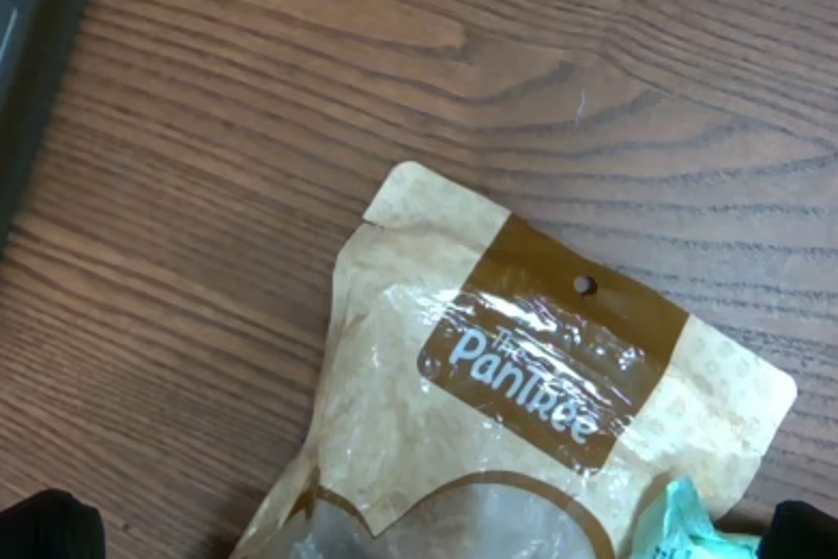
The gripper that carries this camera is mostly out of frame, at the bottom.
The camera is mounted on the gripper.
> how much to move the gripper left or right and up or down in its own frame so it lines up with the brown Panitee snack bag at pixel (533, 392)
right: 36 millimetres; down: 57 millimetres
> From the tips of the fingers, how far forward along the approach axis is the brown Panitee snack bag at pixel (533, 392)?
116 millimetres
